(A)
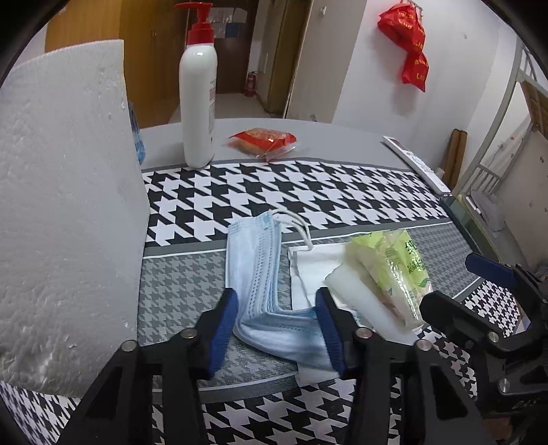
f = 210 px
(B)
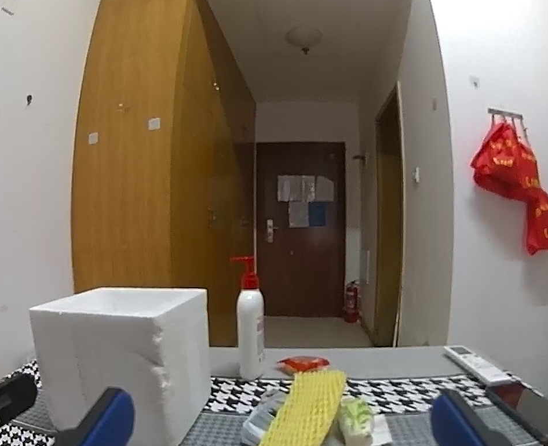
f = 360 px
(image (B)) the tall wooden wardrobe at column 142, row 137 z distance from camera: 1639 mm.
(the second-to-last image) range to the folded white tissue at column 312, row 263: 163 mm.
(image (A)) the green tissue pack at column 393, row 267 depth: 136 mm.
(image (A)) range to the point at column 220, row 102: 2522 mm.
